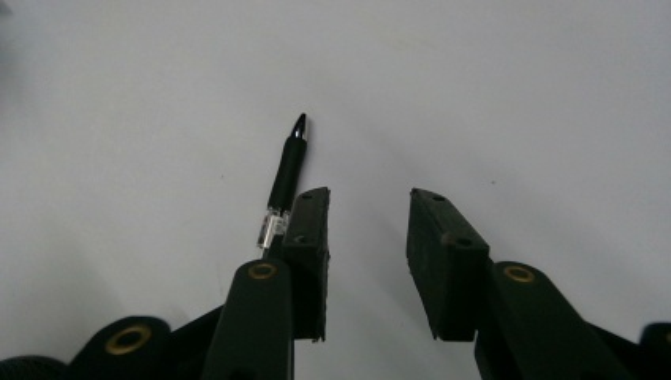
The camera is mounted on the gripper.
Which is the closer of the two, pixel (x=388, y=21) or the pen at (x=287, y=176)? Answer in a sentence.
That would be the pen at (x=287, y=176).
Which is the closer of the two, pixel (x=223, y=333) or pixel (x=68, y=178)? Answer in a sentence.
That would be pixel (x=223, y=333).
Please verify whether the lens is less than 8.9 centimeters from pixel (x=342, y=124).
no
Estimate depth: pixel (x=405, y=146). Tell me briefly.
Looks like 18 centimeters.
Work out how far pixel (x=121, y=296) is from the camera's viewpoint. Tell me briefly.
Estimated at 16 centimeters.
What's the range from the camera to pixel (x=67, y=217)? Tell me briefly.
18 centimeters.
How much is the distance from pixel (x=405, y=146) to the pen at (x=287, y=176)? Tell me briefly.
Around 6 centimeters.
